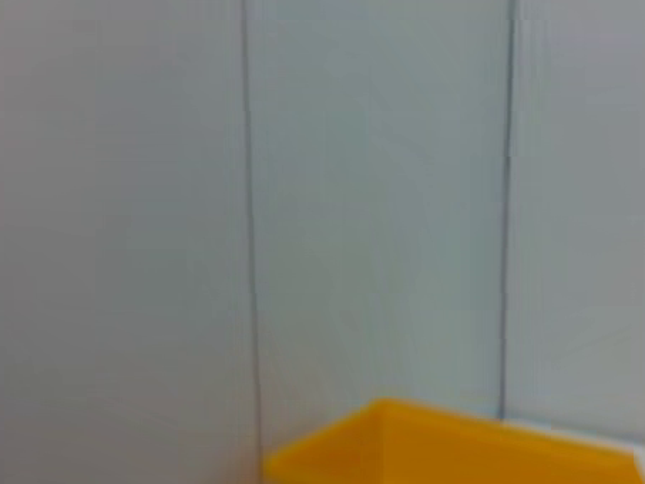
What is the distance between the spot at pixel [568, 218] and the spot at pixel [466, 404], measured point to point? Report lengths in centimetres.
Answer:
21.3
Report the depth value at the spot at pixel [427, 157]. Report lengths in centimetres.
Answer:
78.6
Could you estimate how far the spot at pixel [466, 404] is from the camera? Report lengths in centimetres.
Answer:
88.3
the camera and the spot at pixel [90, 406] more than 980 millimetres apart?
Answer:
No.
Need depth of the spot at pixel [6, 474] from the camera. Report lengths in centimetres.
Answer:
43.7
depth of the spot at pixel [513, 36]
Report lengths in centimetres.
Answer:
89.8
